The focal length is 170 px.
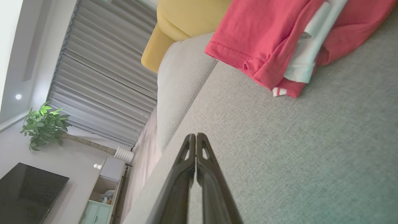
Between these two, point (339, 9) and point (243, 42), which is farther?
point (243, 42)

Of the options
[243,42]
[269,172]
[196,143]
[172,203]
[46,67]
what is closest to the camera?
[172,203]

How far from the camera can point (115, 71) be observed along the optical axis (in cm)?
339.6

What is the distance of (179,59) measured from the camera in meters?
1.059

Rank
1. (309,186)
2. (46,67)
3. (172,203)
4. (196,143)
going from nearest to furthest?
(172,203), (196,143), (309,186), (46,67)

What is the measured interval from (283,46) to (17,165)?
3.368m

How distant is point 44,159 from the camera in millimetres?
2457

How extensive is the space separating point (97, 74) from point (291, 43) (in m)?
3.904

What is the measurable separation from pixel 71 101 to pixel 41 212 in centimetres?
227.9

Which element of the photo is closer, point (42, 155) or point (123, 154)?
point (42, 155)

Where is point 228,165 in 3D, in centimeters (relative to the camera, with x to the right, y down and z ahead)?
(3.5, 6.2, 19.0)

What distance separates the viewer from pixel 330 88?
0.137 metres

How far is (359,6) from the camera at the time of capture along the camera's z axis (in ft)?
0.407

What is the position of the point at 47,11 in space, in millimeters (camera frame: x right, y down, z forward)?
(-2526, -1685, 2686)

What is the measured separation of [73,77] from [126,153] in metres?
1.863

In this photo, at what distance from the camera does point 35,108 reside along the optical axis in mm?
3196

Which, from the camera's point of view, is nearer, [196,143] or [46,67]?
[196,143]

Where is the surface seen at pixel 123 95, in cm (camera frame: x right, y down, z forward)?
(-162.9, -35.5, 357.7)

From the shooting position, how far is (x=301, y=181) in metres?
0.123

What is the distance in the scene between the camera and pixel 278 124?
162 mm

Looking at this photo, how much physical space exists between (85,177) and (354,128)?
334.6cm

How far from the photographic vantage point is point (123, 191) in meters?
2.707

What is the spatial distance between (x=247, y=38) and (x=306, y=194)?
0.537 ft
